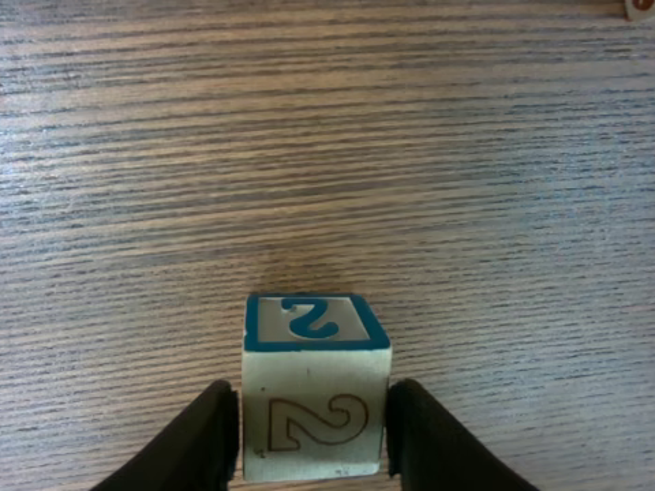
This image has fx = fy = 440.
[request] How far is the white digit cube from the end effector fingertips?
[reply] 1.7 cm.
